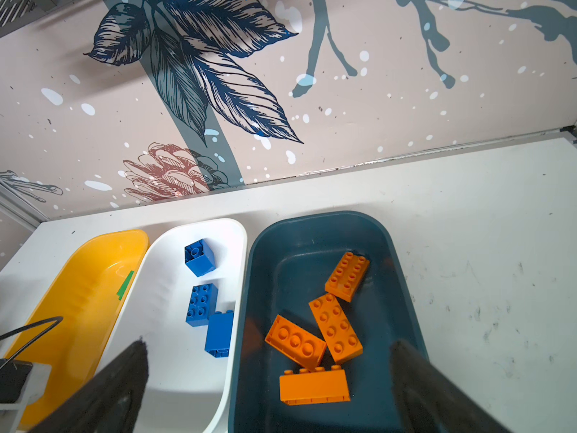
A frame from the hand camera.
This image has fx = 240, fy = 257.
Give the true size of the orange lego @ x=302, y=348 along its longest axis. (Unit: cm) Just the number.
6.4

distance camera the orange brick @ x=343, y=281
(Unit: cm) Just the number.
28.9

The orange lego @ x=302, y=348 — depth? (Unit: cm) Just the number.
26.6

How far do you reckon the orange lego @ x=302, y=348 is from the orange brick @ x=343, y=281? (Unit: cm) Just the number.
8.3

